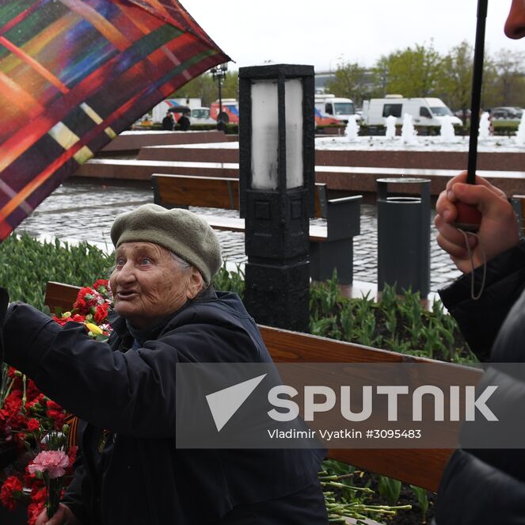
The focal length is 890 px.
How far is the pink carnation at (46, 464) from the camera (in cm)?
247.5
